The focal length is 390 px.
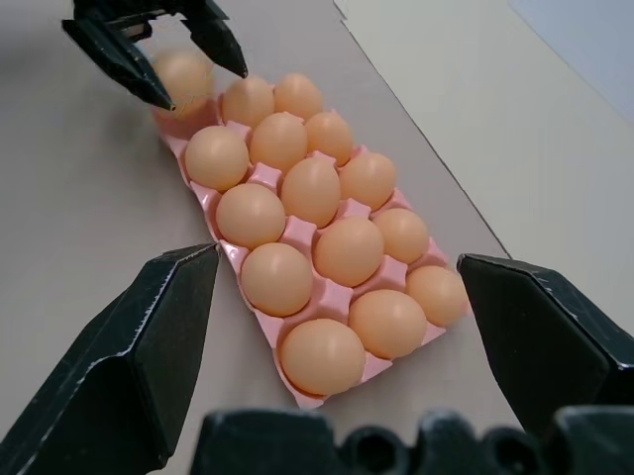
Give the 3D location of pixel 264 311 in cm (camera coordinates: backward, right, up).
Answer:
(-21.3, -2.6, -4.0)

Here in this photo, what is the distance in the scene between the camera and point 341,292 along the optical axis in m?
0.231

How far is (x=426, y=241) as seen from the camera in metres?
0.265

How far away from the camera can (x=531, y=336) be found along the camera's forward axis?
73 mm

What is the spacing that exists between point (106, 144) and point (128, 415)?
10.67 inches

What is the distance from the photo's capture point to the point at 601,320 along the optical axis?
0.207 ft

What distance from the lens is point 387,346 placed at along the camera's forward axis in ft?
0.705

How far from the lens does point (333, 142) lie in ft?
0.950

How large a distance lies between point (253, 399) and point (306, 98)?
22.7 cm

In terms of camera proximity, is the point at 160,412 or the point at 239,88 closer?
the point at 160,412

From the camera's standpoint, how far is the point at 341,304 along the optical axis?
227 mm

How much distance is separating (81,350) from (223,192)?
200 mm

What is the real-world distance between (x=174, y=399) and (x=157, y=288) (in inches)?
0.82

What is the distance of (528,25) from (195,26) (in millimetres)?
586

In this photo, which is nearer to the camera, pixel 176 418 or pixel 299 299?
pixel 176 418

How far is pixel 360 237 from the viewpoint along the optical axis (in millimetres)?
240

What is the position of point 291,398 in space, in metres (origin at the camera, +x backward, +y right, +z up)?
(-0.222, -0.012, -0.092)

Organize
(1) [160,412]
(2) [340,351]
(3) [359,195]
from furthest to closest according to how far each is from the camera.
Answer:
(3) [359,195], (2) [340,351], (1) [160,412]

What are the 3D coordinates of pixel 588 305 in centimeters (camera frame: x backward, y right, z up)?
(-6.6, 4.7, -1.2)

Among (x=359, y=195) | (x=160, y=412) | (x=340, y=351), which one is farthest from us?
(x=359, y=195)

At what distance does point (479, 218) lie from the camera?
35.7 centimetres

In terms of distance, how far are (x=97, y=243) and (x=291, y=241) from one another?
0.121 meters

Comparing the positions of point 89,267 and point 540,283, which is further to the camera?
point 89,267
